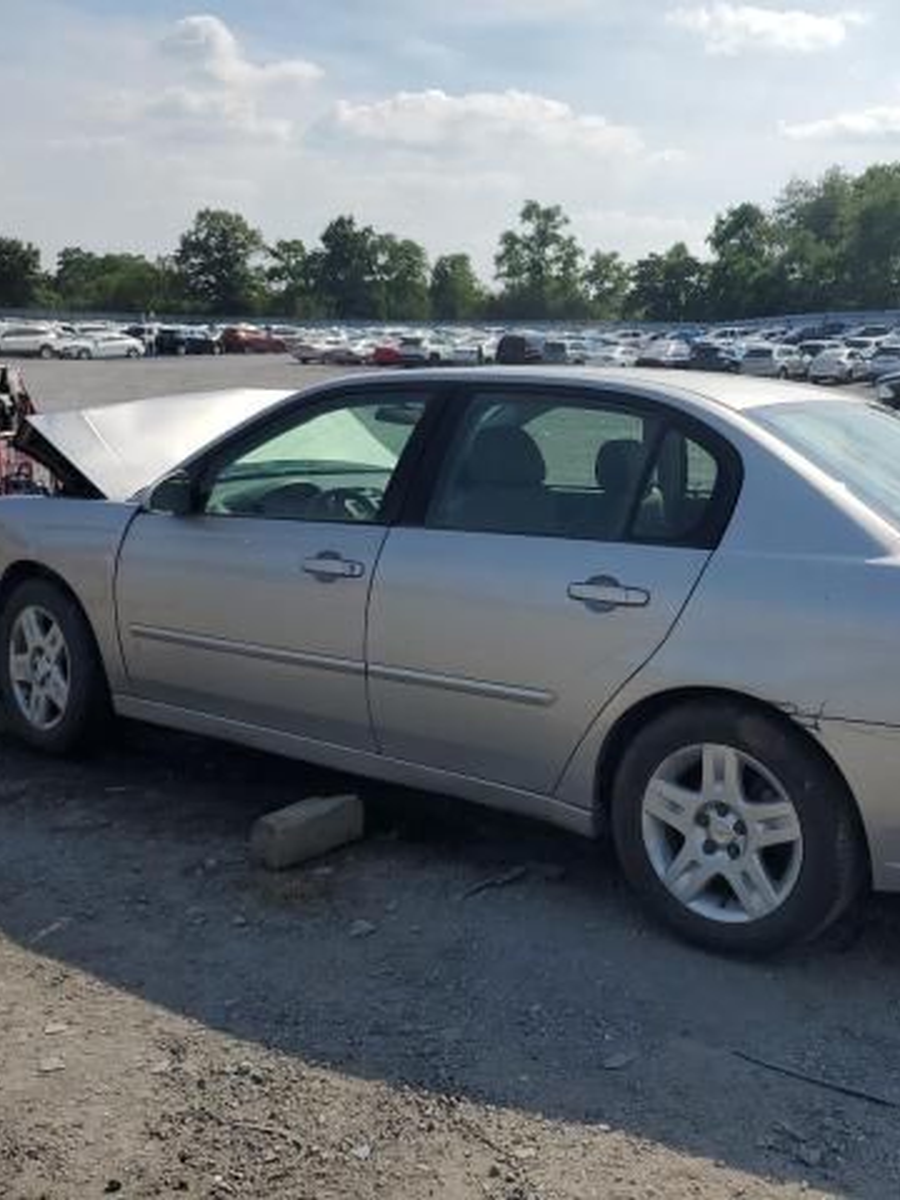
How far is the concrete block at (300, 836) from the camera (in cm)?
441.8
